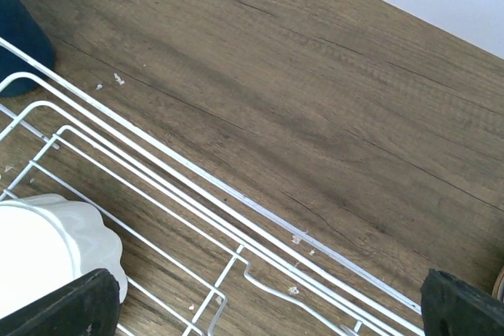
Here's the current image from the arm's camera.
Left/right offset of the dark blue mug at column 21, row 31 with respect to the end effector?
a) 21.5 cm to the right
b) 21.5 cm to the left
b) 21.5 cm to the left
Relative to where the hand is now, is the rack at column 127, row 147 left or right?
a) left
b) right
a) left
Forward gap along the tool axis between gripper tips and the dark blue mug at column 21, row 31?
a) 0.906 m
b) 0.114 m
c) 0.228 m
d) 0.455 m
c) 0.228 m
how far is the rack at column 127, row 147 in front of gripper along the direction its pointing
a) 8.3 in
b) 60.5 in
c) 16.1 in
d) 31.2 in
a) 8.3 in
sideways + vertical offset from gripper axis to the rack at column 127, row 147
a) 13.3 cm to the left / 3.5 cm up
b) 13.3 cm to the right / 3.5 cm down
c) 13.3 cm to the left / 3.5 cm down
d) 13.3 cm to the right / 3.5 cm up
c) 13.3 cm to the left / 3.5 cm down
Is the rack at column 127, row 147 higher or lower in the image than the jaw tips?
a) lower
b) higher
b) higher
